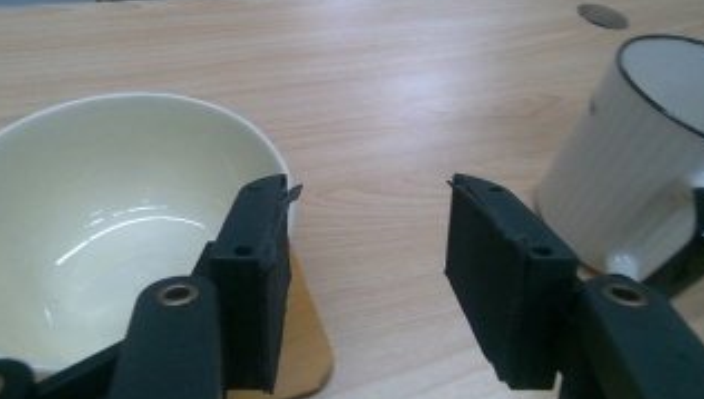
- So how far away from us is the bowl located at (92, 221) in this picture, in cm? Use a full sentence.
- The bowl located at (92, 221) sits 20.9 centimetres from the camera.
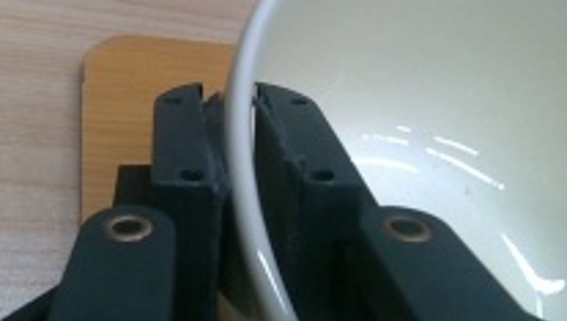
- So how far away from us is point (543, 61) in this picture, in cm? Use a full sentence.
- Point (543, 61) sits 13.8 centimetres from the camera.
